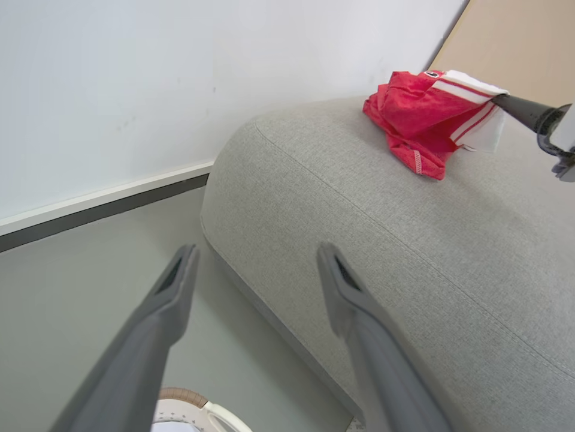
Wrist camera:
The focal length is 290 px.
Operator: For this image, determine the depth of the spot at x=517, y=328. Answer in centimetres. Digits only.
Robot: 30.0
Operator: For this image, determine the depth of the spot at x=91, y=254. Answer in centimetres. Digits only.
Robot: 52.1
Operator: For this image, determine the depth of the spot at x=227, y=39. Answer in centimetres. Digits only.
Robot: 56.2
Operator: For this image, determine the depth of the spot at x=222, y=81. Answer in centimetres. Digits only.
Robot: 61.9
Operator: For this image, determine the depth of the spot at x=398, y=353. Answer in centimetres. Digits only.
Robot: 6.5
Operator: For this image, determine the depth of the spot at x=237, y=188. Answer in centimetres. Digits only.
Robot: 42.8
